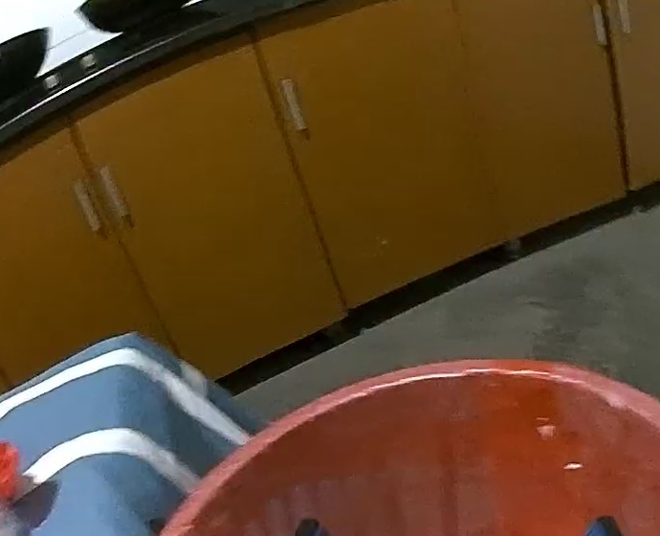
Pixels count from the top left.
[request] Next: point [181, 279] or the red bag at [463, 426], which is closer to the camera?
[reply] red bag at [463, 426]
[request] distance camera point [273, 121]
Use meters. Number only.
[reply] 1.124
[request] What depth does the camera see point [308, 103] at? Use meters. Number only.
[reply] 1.131
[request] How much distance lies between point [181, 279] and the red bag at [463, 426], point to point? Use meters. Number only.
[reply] 0.941
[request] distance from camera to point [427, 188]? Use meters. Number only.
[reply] 1.252
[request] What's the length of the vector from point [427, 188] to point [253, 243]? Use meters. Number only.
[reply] 0.383
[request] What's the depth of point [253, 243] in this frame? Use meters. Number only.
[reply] 1.193
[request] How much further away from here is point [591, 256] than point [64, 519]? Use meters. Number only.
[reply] 0.990
